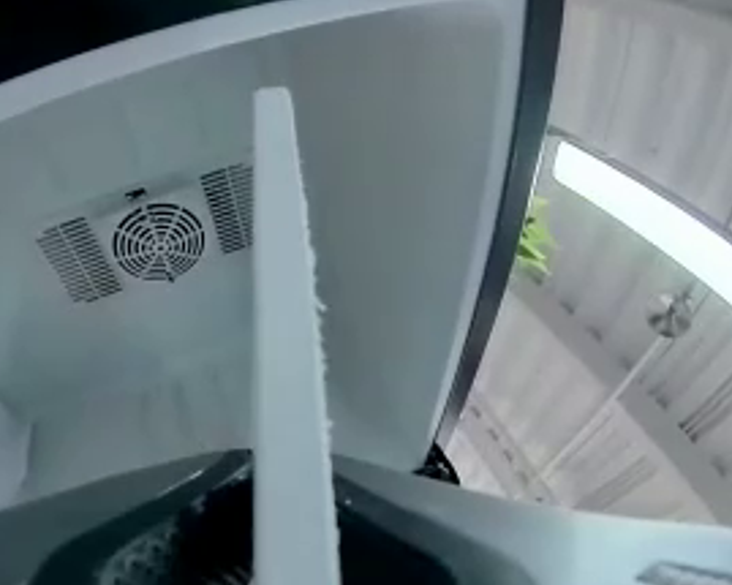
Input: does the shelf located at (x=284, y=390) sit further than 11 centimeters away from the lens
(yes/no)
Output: No
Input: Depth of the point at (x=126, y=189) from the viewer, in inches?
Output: 10.0 inches
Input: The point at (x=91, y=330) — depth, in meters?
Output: 0.321 meters
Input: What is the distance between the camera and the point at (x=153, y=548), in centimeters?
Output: 6.4 centimeters
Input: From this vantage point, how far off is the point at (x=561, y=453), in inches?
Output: 108.4 inches
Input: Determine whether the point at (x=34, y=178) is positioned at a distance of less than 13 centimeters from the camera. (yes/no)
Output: No
